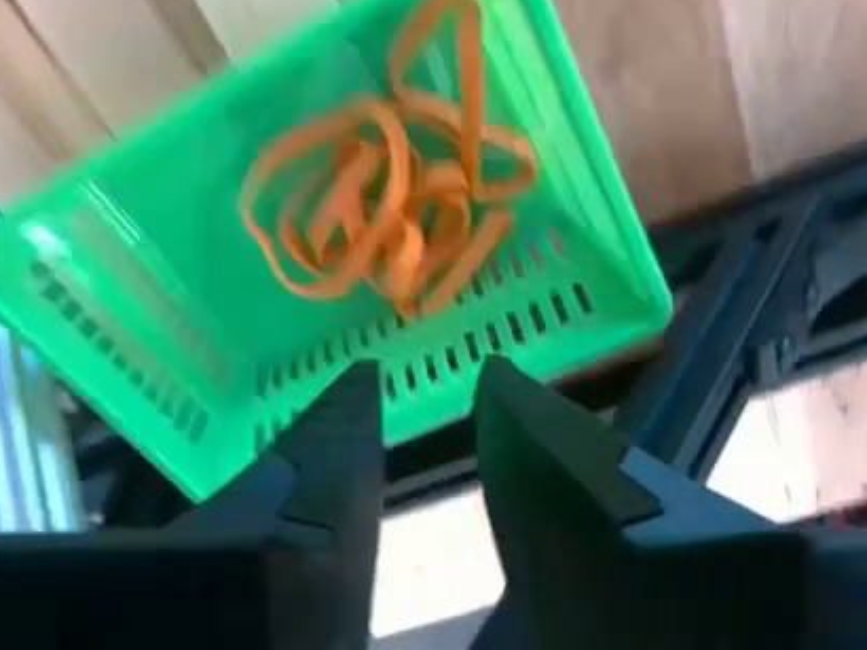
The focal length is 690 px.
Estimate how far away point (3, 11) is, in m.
0.187
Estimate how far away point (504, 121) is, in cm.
20.2
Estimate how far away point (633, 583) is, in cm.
5.6
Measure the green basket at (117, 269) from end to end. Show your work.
Physical size: about 14.9 cm
Endpoints: (94, 406), (593, 112)
Size in the image = sqrt((593 - 94)^2 + (406 - 112)^2) = 579 px
